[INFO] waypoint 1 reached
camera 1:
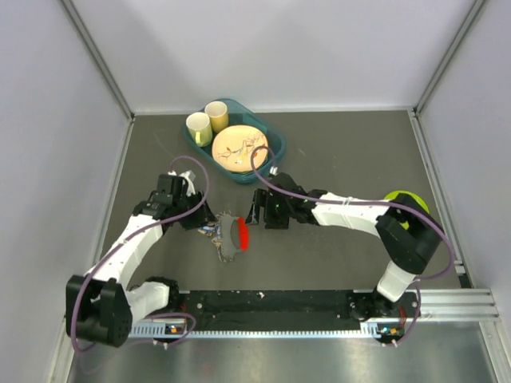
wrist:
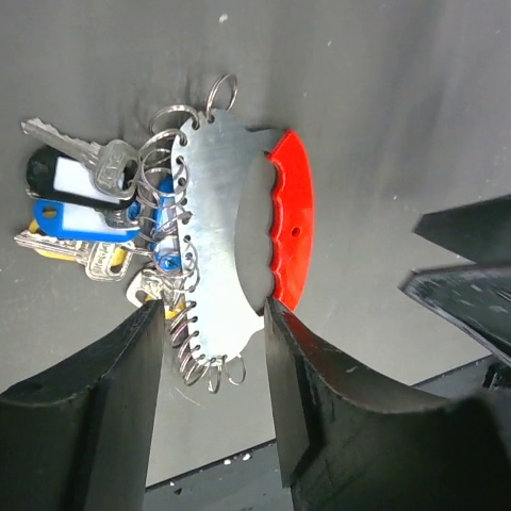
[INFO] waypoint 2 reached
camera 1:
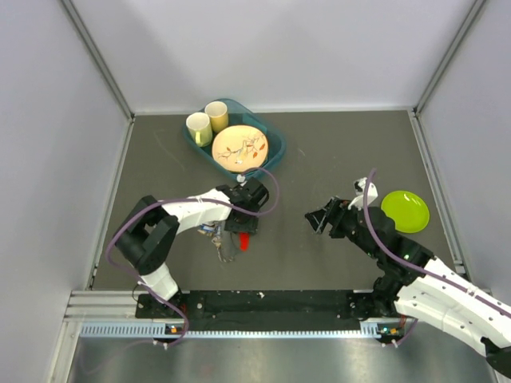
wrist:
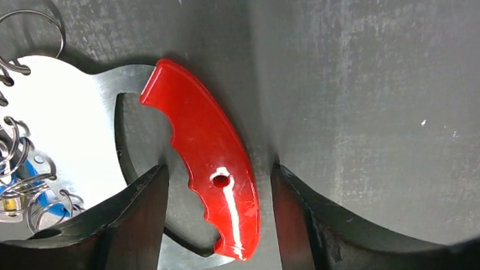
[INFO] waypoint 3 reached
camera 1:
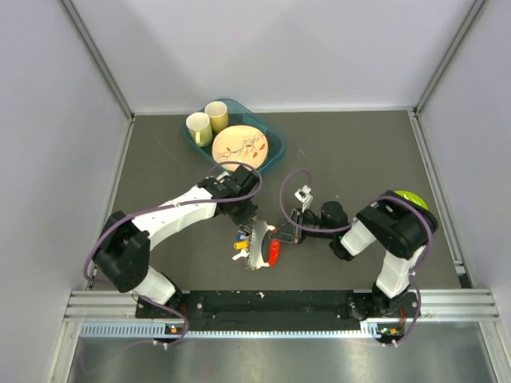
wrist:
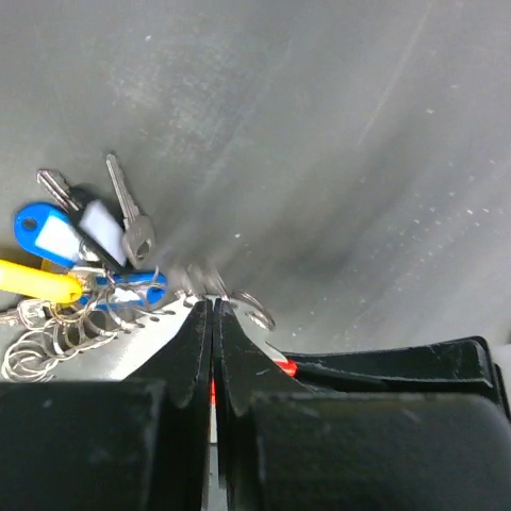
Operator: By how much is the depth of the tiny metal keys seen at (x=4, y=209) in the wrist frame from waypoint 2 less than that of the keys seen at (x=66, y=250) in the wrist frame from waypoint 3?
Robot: 26 millimeters
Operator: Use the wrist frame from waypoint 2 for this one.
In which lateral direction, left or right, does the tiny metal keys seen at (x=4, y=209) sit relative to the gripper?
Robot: Left
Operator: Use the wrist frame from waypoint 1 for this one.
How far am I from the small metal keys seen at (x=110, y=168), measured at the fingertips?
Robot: 83 millimeters
